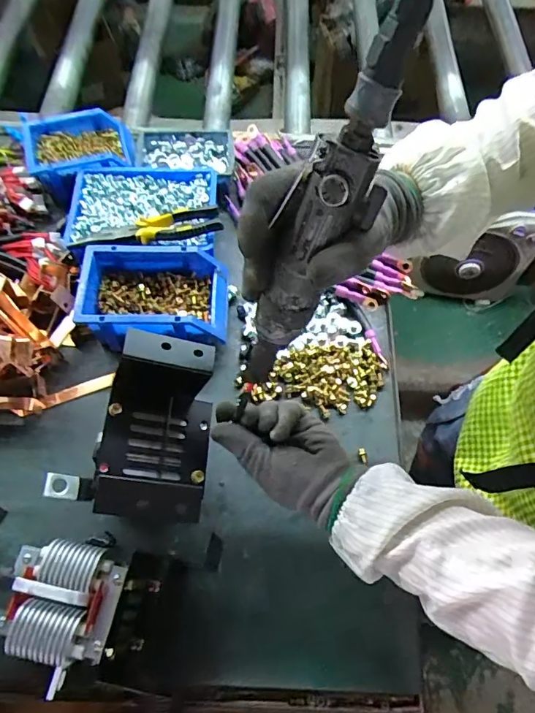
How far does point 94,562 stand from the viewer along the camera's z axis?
43.3cm

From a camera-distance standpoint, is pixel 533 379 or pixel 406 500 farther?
pixel 533 379

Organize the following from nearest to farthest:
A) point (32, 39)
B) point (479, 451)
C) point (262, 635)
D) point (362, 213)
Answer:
point (362, 213), point (262, 635), point (479, 451), point (32, 39)

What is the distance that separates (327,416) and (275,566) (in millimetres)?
183

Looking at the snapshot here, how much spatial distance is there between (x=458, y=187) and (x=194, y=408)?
0.31 m

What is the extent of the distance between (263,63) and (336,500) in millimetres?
2124

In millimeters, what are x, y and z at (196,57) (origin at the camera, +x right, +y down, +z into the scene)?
(-298, -1253, 1998)

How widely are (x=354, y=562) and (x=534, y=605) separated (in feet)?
0.42

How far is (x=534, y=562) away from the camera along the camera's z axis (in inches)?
11.98

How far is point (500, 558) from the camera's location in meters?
0.32

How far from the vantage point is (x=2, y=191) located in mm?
677

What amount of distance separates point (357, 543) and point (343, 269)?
21.0cm

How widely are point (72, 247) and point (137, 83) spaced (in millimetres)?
460

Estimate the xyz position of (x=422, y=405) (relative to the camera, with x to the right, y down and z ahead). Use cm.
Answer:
(45.0, 14.1, 139.0)

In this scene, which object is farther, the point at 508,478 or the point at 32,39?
the point at 32,39

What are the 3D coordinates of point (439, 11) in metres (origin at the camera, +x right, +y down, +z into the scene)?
(0.397, -0.797, 1.102)

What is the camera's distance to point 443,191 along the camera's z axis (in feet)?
1.13

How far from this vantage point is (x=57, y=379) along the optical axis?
0.60 metres

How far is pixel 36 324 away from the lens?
24.31 inches

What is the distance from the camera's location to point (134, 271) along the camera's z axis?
622mm

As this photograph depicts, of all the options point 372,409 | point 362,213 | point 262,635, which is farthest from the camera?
point 372,409

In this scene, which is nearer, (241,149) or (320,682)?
(320,682)

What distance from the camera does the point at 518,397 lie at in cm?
50.5
